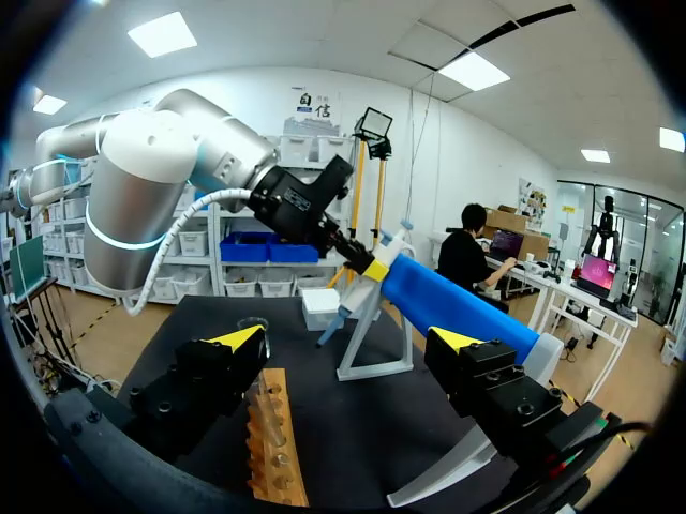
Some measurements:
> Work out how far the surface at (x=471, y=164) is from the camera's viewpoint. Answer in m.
Around 2.73 m
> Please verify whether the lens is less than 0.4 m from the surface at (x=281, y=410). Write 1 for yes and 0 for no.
1
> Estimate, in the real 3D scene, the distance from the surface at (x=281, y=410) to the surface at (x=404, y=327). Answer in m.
Around 0.27 m
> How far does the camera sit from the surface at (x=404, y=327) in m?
Around 0.41 m
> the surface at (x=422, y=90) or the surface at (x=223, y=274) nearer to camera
The surface at (x=223, y=274)
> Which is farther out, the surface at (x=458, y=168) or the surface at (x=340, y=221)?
The surface at (x=458, y=168)
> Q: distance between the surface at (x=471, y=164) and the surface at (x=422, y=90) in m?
Around 1.24 m
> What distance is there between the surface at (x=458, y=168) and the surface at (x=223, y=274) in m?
Around 3.08 m
